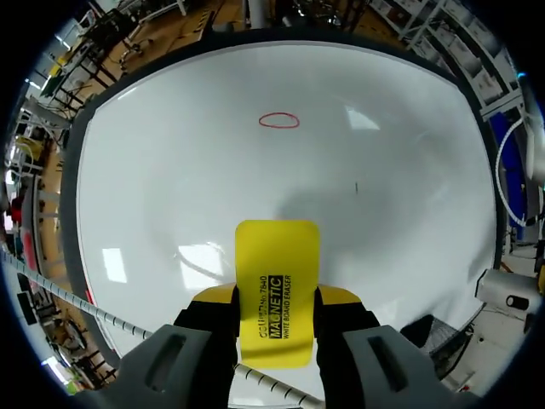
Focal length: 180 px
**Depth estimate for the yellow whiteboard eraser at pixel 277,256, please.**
91 millimetres

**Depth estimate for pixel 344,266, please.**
168 millimetres

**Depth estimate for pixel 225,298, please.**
78 millimetres

